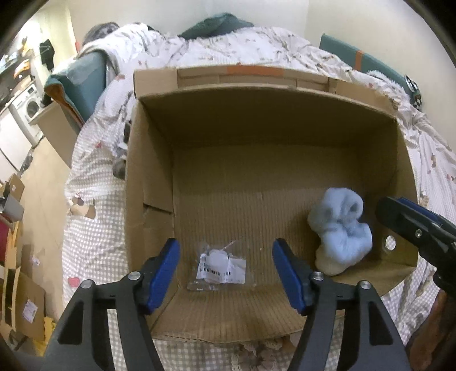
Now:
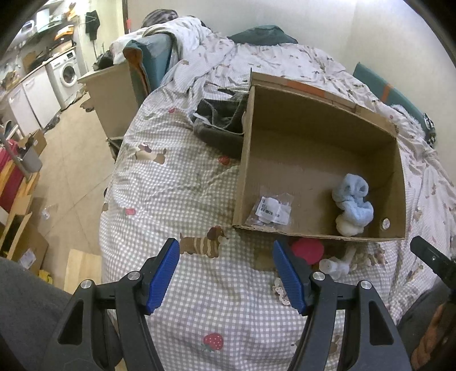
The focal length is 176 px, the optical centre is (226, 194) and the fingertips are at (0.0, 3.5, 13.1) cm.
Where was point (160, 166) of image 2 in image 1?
[91, 222]
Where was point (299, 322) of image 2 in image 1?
out of view
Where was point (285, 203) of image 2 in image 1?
[237, 256]
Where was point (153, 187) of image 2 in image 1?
[88, 251]
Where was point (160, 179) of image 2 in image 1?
[92, 239]
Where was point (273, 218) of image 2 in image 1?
[223, 278]
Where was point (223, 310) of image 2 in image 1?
out of view
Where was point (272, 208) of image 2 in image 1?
[218, 268]
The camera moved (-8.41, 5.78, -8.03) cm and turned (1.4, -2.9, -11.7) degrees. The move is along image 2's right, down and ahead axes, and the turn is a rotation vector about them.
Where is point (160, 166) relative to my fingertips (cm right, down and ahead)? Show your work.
Same point in image 1: (91, 222)
Lens distortion: too large to triangulate
Estimated depth ~ 30.3 cm
Right of the camera ~ -12.0 cm
Down from the camera ~ -5.0 cm
From the fingertips = (right, down, depth) - fingertips = (-12.0, -5.0, 30.3) - (0.0, 3.5, 13.1) = (-12.0, -8.5, 17.2) cm
Between the fingers? no
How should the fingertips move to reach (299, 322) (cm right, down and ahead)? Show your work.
Same point in image 1: out of view, so can't triangulate
Estimated depth ~ 16.0 cm
Right of the camera ~ 9.1 cm
Down from the camera ~ 15.8 cm
From the fingertips = (right, down, depth) - fingertips = (9.1, 15.8, 16.0) - (0.0, 3.5, 13.1) = (9.1, 12.3, 2.9) cm
Between the fingers? no
